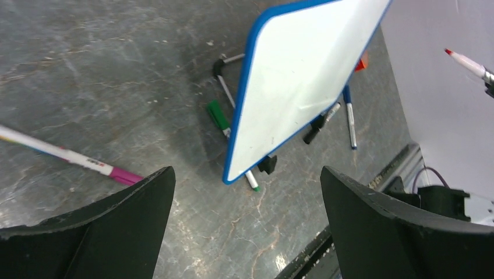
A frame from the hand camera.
Question: Depth estimate for the green marker near column 215, row 111, please. I need it in centimetres.
Answer: 32.9 cm

Question: How far must the fingertips go to be at the whiteboard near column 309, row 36 (centimetres)?
Answer: 15.3 cm

Question: Can you see if the green marker near column 215, row 111 is left of the fingertips?
Answer: yes

